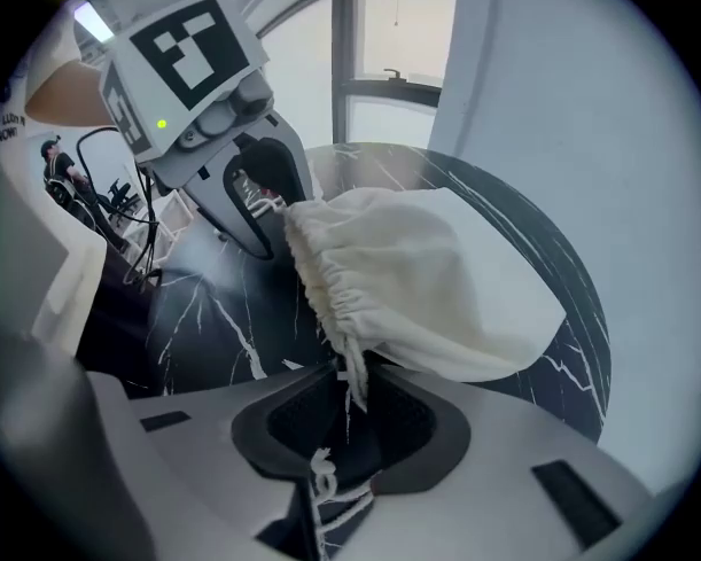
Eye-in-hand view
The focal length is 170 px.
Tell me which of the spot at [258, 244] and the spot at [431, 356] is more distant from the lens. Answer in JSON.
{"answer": "spot at [258, 244]"}
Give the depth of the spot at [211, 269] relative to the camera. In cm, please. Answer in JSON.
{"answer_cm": 16.8}
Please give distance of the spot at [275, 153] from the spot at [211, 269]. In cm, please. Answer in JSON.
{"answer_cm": 14.4}
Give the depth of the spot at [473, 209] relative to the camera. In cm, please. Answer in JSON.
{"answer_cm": 23.6}
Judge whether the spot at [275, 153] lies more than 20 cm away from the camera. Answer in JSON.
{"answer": false}
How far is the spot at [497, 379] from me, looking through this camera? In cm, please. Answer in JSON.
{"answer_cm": 11.9}
